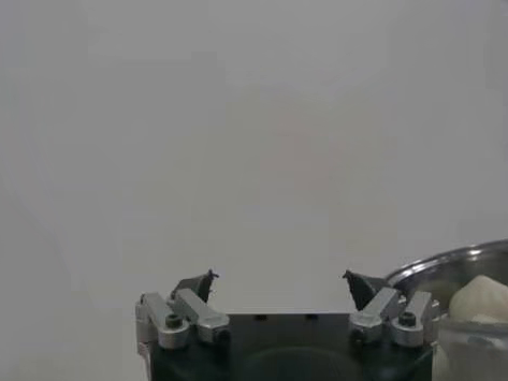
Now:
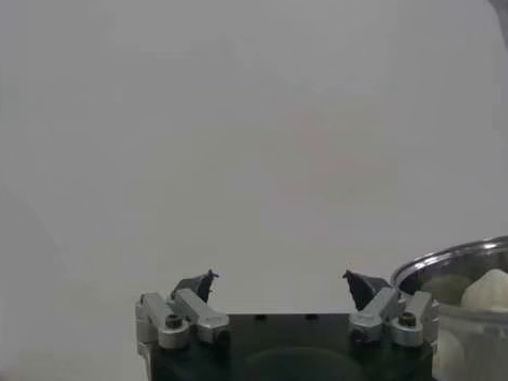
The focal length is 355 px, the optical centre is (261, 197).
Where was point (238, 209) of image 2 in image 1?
[228, 216]
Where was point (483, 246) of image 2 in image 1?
[469, 252]
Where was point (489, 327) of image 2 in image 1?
[473, 338]
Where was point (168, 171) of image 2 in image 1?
[157, 178]
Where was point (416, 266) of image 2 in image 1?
[404, 274]
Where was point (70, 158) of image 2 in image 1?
[57, 165]
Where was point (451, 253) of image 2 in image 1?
[438, 260]
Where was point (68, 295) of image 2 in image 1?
[55, 305]
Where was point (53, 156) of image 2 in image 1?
[40, 163]
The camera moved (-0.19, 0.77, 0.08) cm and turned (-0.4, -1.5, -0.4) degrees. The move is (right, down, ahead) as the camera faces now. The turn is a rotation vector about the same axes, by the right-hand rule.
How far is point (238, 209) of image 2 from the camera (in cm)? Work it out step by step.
Match in image 1: (228, 216)
Lens distortion: small
Corrected for the turn = (228, 216) rotated by (0.4, 1.5, 0.4) degrees = (237, 213)
Shift in y = 213 − 209 = 4 px, too small to triangulate
Estimated depth ≈ 64.3 cm
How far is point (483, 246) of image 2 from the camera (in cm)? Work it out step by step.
Match in image 1: (469, 252)
Lens distortion: small
Corrected for the turn = (469, 252) rotated by (0.4, 1.5, 0.4) degrees = (481, 252)
Shift in y = 252 − 246 = 6 px, too small to triangulate
Estimated depth ≈ 43.0 cm
